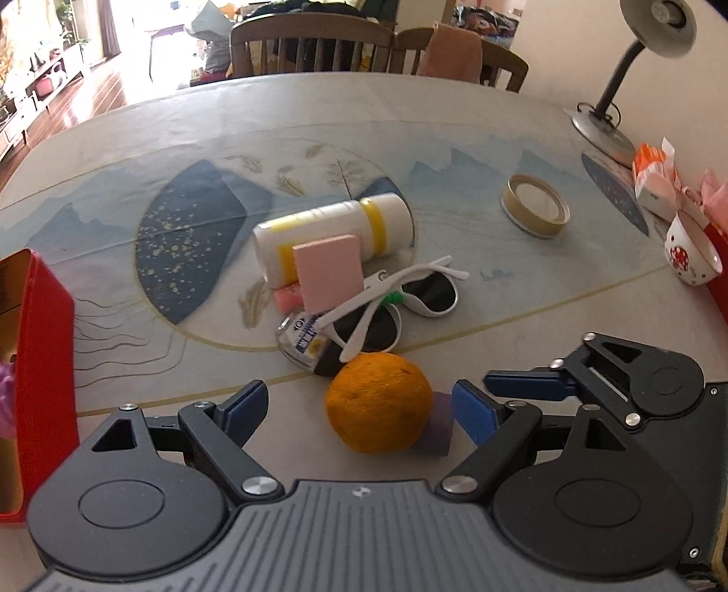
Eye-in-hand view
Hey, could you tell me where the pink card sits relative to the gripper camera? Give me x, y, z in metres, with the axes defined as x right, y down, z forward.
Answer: (-0.019, -0.020, 0.203)
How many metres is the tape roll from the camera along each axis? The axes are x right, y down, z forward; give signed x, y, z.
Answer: (0.179, -0.103, 0.308)
